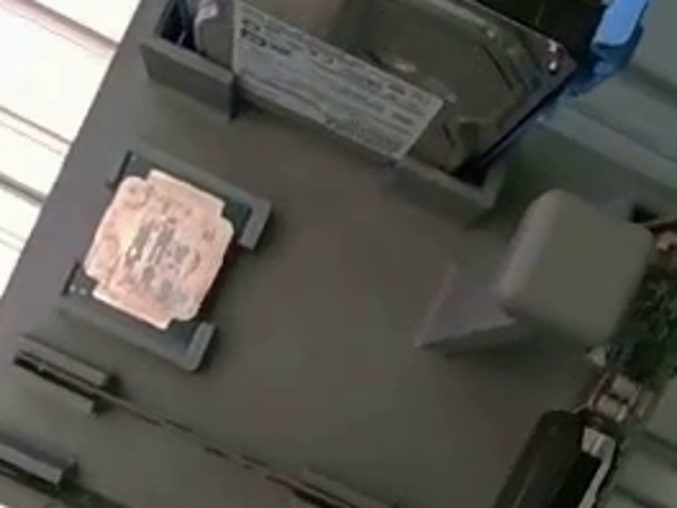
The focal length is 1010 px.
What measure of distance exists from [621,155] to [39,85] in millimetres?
216

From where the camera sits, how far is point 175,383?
35.5cm

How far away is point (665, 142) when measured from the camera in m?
0.40

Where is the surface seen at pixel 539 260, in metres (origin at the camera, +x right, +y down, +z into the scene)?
(0.045, 0.002, 0.234)

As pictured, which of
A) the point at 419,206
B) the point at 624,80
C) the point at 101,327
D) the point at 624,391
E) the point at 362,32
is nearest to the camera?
the point at 362,32

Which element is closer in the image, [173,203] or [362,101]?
[362,101]

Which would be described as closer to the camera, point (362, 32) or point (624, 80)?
point (362, 32)

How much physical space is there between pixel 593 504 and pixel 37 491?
0.18 metres

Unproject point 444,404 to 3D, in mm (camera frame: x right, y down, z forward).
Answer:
(38, 54, 363)

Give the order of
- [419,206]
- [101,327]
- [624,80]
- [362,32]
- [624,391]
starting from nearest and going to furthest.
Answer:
[362,32], [624,391], [101,327], [419,206], [624,80]

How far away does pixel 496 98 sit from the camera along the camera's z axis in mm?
260

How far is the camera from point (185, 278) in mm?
348

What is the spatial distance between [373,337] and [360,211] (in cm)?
4.5

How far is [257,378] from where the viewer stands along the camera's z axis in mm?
358

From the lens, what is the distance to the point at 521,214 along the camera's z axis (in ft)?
1.23

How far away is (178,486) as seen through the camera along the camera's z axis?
1.152 ft

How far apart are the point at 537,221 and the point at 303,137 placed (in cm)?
14.9

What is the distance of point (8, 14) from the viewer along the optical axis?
37.6cm

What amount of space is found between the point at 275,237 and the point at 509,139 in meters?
0.10

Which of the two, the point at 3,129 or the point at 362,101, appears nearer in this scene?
the point at 362,101

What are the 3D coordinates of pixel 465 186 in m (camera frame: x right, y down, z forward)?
(0.041, -0.021, 0.338)

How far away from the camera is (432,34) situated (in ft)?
0.80

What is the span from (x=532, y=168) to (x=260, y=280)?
106 mm
